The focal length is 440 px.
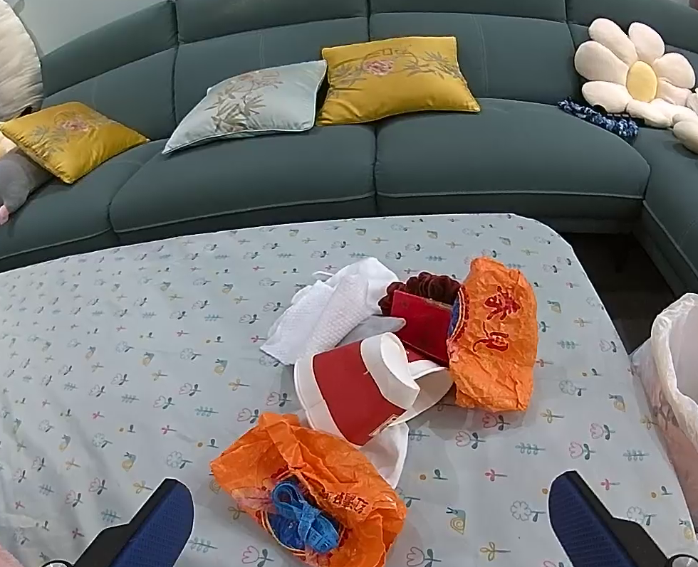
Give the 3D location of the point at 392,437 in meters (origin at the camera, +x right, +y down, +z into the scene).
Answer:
(0.034, 0.120, 0.327)

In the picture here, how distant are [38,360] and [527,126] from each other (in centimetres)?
112.9

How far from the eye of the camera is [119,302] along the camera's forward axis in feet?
1.791

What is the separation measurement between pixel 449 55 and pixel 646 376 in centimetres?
115.4

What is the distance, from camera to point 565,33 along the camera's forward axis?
4.095 ft

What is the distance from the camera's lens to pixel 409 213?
3.303ft

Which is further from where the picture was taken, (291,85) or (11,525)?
(291,85)

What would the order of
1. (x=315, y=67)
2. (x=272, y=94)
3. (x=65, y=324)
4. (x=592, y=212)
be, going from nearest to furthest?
(x=65, y=324), (x=592, y=212), (x=272, y=94), (x=315, y=67)

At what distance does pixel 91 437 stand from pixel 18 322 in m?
0.335

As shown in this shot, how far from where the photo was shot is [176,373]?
1.406ft

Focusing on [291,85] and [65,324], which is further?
[291,85]

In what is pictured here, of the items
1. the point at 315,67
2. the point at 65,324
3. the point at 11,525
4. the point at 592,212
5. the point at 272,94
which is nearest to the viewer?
the point at 11,525

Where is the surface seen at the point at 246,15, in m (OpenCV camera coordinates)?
(-0.371, -0.985, 1.347)

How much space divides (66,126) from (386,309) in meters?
1.358

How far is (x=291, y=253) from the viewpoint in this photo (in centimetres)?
58.0

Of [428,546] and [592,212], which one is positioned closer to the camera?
[428,546]

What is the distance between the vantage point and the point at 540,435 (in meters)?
0.323

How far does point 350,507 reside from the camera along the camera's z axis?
266mm

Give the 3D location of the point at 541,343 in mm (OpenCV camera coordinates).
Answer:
(191, 56, 404)

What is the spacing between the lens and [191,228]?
3.392ft

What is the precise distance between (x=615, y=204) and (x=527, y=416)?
84.8cm

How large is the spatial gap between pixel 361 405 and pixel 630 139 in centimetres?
117.7

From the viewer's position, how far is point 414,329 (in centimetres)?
38.9
